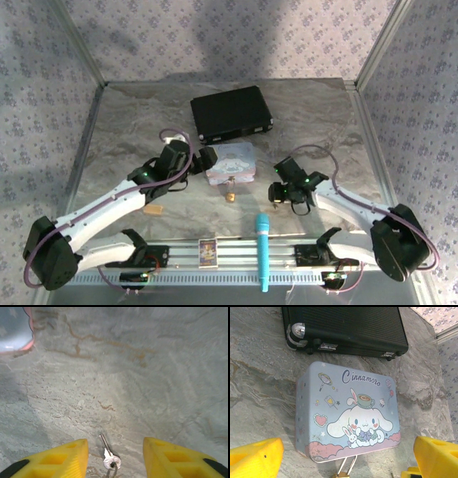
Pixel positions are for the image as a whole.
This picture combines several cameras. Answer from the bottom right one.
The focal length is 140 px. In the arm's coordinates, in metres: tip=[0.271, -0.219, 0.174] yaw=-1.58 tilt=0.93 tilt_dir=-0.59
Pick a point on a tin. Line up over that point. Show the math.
Tin: at (347, 414)
Spot straight below the gripper: (288, 438)
Offset right in the picture ≈ 0.061 m
Offset up in the picture ≈ 0.035 m
Picture right, in the arm's axes = (cos(yaw), sin(yaw)) = (cos(-1.58), sin(-1.58)) = (-0.009, -1.000)
Picture up, in the arm's axes = (-sin(yaw), cos(yaw)) = (1.000, -0.009)
Move = offset right * picture right + offset up * picture up = 0.061 * (-0.009, -1.000) + 0.035 * (1.000, -0.009) = (0.034, -0.061) m
Target = tip + move = (0.271, -0.219) + (0.034, -0.061) = (0.305, -0.280) m
Length of the move = sqrt(0.034^2 + (-0.061)^2) = 0.070 m
Already lined up (within 0.02 m)? 0.070 >= 0.02, so no
